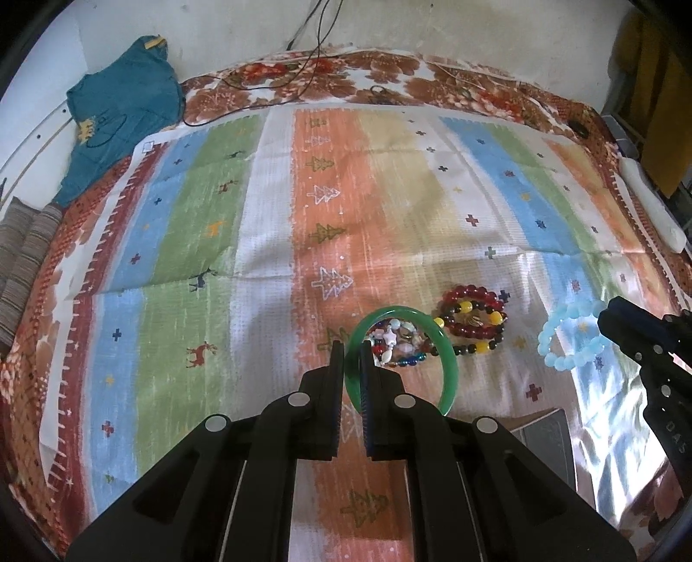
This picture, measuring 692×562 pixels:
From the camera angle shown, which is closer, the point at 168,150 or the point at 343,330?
the point at 343,330

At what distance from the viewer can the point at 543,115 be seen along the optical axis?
55.3 cm

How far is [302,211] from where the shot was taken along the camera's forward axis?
31.7 cm

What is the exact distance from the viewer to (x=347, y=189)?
1.115ft

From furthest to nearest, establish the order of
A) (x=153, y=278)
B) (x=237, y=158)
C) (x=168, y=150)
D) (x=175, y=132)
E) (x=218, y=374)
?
1. (x=175, y=132)
2. (x=168, y=150)
3. (x=237, y=158)
4. (x=153, y=278)
5. (x=218, y=374)

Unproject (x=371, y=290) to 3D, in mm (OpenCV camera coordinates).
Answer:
(21, 6, 269)

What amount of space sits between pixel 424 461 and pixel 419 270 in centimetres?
24.4

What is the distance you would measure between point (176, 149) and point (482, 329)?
613 millimetres

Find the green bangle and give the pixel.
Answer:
(448, 368)

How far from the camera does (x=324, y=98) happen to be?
0.500 m

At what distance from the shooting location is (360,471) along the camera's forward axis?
179 millimetres

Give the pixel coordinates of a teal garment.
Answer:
(126, 100)

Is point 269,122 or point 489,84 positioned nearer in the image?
point 269,122

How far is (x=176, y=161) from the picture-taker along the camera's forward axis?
1.260ft

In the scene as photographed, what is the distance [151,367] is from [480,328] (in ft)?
1.129

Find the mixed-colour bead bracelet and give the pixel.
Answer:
[400,342]

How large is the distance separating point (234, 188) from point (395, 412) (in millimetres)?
364

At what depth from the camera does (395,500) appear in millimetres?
166

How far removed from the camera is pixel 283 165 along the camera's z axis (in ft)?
1.181

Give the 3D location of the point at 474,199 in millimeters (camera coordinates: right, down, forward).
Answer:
(179, -125, 342)
